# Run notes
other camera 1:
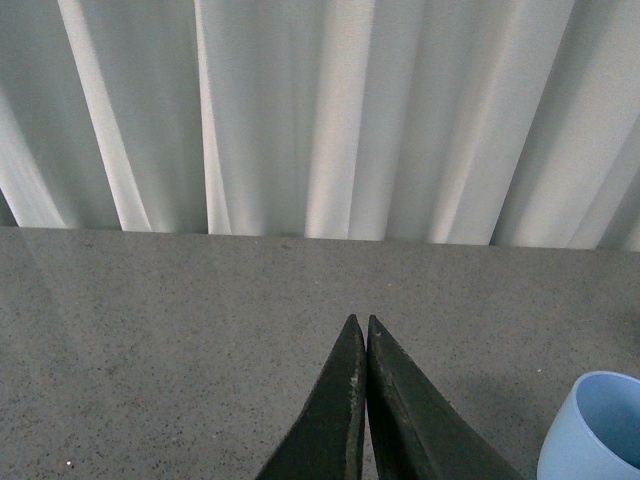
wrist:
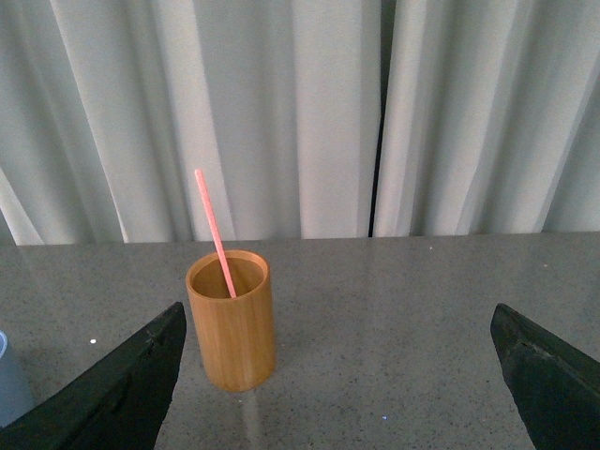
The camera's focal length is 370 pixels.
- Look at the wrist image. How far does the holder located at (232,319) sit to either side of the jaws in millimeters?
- 71 mm to the left
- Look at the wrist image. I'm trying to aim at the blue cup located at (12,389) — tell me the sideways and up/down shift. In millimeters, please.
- 270 mm to the left, then 225 mm down
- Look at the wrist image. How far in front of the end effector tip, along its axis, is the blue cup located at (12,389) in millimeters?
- 142 mm
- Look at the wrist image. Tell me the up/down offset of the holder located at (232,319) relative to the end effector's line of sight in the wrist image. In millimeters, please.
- 171 mm down
